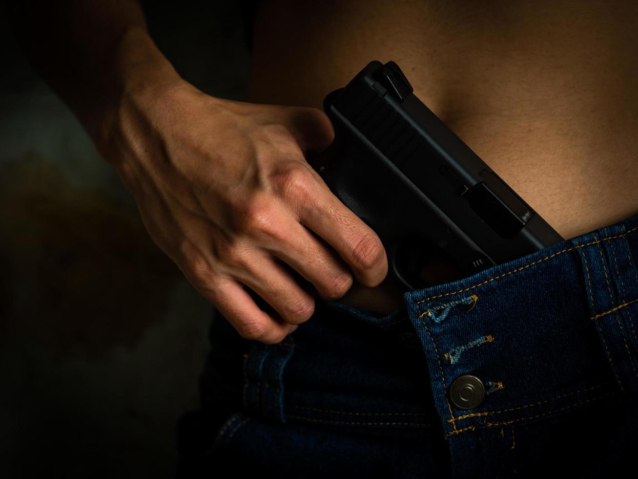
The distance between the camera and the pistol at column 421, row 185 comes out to 35 cm.
